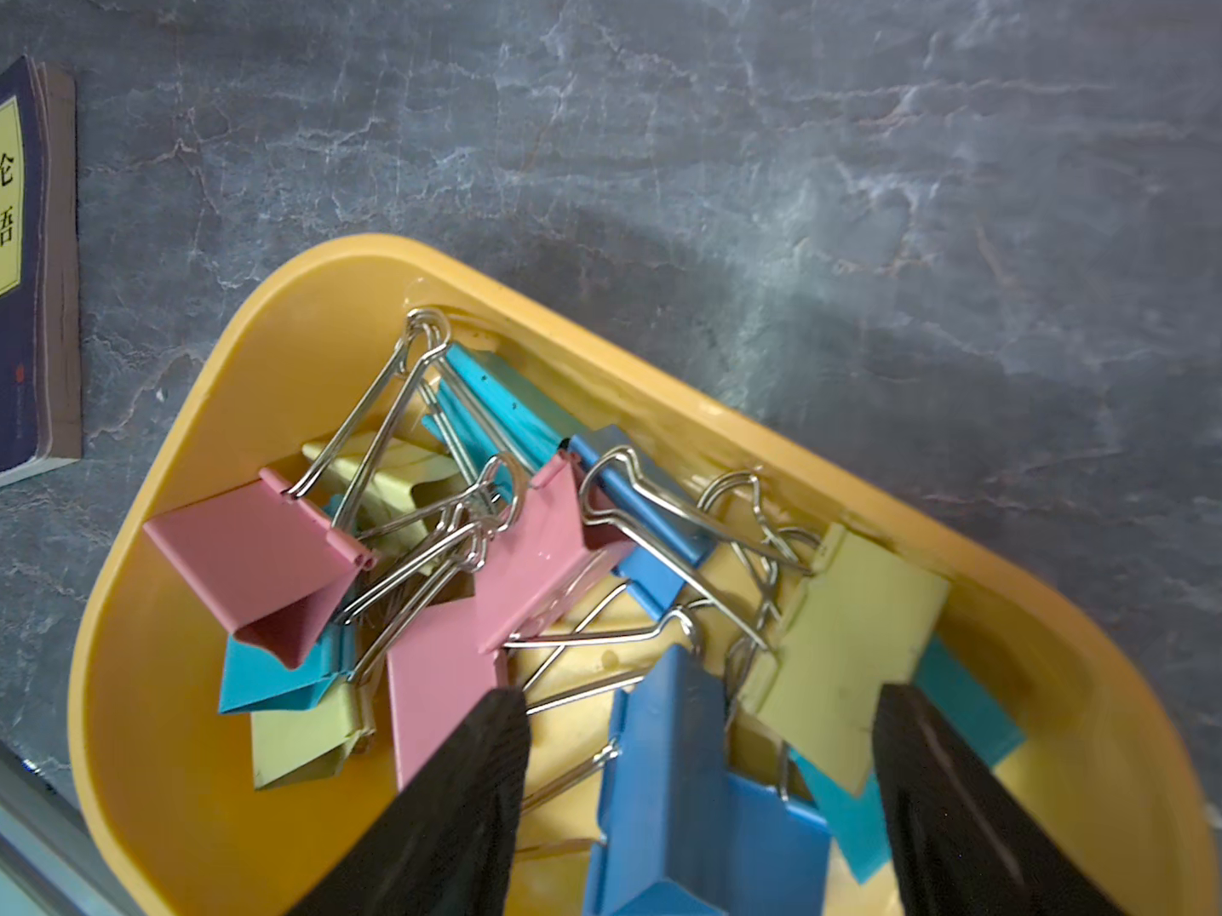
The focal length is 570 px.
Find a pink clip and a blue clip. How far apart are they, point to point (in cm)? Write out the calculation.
Pink clip: pixel (256, 549), depth ≈ 15.6 cm
Blue clip: pixel (972, 712), depth ≈ 14.0 cm
Gap across the image ≈ 19.0 cm
Depth gap = 15.6 − 14.0 = 1.6 cm
Straight-line distance = √(gap across the image² + depth gap²) = √(19.0² + 1.6²) = 19.1 cm
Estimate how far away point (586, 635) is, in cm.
18.5
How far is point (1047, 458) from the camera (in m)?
0.168
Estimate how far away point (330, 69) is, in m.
0.252
